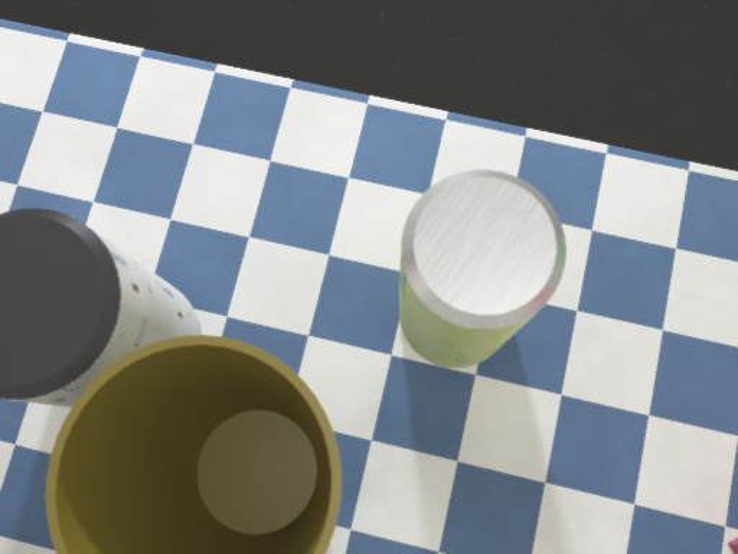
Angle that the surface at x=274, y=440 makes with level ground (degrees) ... 0°
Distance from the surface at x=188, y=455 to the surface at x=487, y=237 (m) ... 0.182 meters
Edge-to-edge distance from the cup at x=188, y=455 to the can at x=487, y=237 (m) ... 0.045 meters
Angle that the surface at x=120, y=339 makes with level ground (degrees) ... 90°
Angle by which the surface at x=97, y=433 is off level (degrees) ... 82°
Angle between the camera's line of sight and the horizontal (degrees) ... 78°
